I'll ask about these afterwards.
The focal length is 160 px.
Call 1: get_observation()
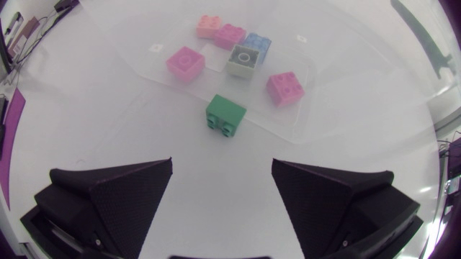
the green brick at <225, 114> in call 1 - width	1.3 in
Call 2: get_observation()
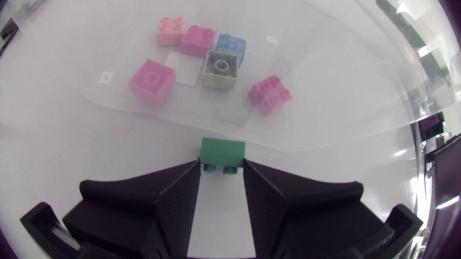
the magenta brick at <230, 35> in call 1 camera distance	7.5 in
